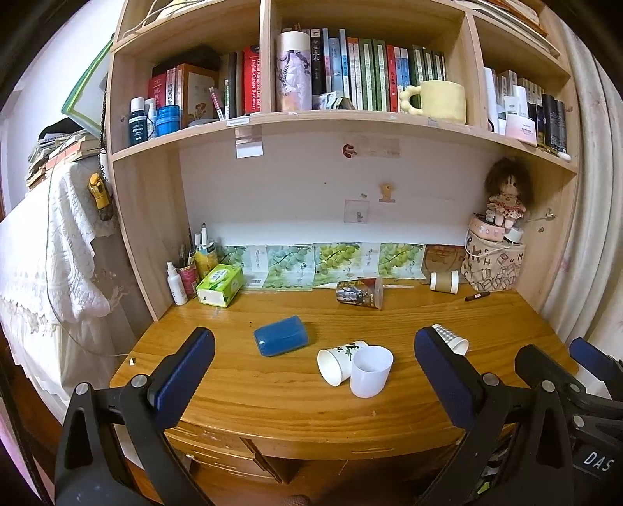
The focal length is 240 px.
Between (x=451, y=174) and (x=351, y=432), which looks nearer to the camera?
(x=351, y=432)

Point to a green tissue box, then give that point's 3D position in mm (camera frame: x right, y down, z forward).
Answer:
(220,285), at (-242, 68, 600)

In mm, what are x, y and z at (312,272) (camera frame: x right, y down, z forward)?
(3, 41, 774)

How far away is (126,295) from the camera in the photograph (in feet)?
1.65

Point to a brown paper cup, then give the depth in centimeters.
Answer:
[445,281], 60.8 centimeters

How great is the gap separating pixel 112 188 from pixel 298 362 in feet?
1.85

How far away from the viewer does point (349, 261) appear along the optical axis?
753mm

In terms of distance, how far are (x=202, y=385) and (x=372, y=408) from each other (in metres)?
0.32

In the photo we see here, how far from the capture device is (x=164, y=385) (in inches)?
2.57

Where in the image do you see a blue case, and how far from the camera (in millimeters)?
(281,336), 452 millimeters

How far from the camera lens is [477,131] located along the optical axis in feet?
0.99

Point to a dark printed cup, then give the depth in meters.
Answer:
[360, 293], 0.570 meters

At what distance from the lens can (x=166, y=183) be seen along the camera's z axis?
57.7 centimetres

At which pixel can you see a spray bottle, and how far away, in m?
(177, 283), 0.598 m

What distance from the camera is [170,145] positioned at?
0.57 m

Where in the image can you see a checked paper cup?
[452, 339]

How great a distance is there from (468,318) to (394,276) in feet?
0.92

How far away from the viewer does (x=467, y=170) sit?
0.59 m

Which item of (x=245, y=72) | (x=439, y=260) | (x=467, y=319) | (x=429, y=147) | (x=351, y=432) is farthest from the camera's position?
(x=439, y=260)

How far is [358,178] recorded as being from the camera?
64.1cm

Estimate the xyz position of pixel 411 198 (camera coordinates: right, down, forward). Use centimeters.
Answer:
(29.5, -18.2, 65.3)

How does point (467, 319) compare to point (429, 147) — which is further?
point (429, 147)

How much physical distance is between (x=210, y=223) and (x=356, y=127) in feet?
1.75
